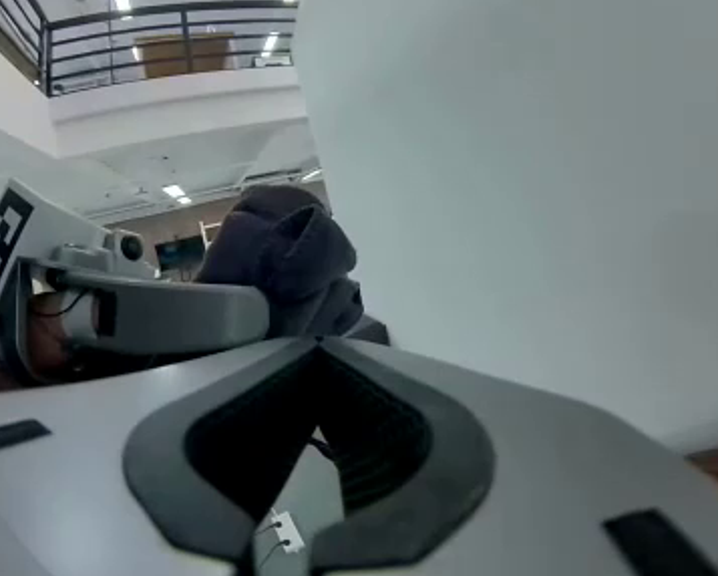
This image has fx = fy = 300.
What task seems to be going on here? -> A gripper device seems to be being held or moved near a large pale surface, with its jaws empty.
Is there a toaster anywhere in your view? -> No, there isn't.
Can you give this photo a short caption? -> A tilted wrist-camera view of a gripper indoors, with a dark bundled shape and an upper-level railing behind it.
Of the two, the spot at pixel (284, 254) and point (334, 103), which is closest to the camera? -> The spot at pixel (284, 254).
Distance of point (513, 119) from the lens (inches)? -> 12.0 inches.
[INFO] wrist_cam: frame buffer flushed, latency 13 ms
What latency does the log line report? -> 13 ms
